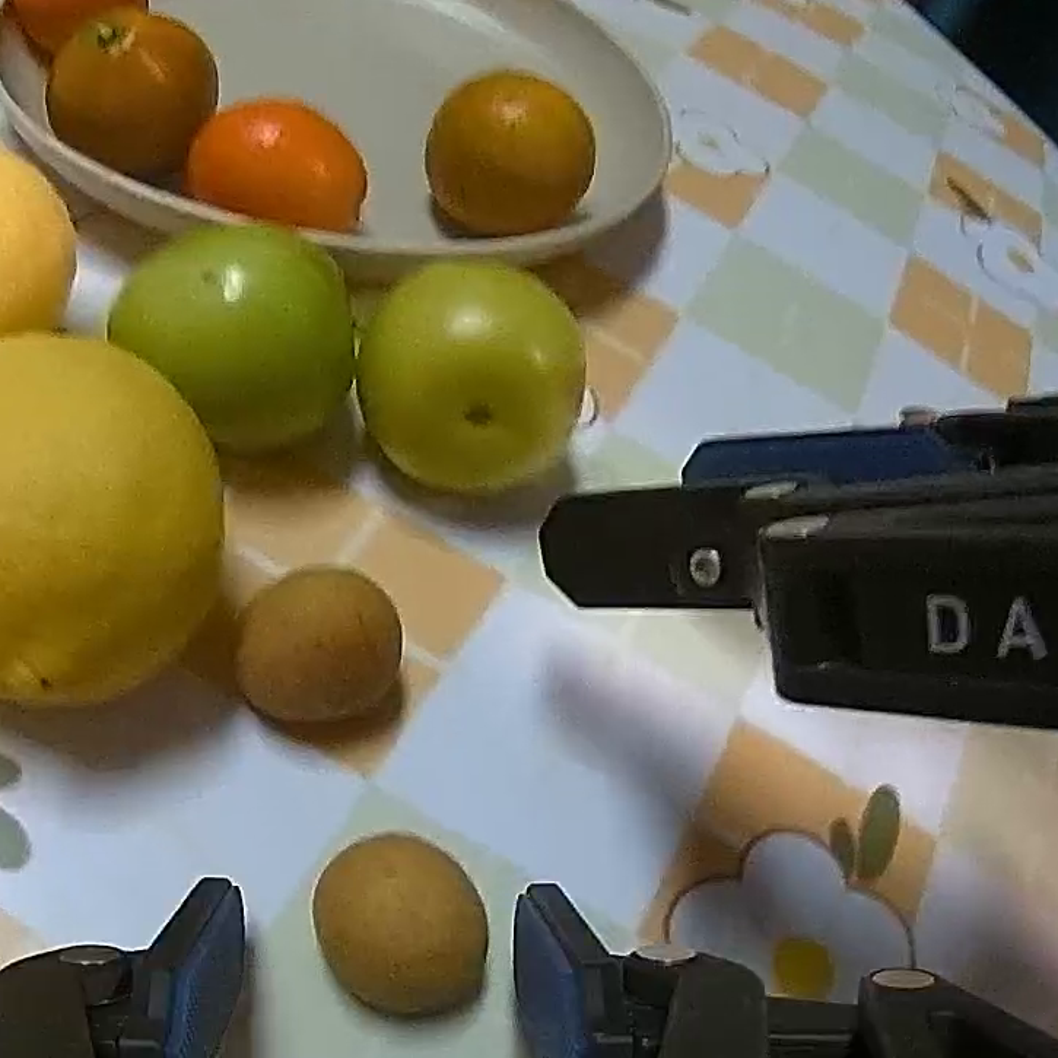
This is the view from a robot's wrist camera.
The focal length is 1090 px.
Give me the range from the camera to the beige plate at (361,21). I need it in centimeters. Digits only.
31.7
Set the gripper width for the brown fruit at (400,915): how wide is it in centimeters? Digits only.
2.5
So how far away from us is the brown fruit at (400,915) in this picture in centimeters? Digits only.
15.2
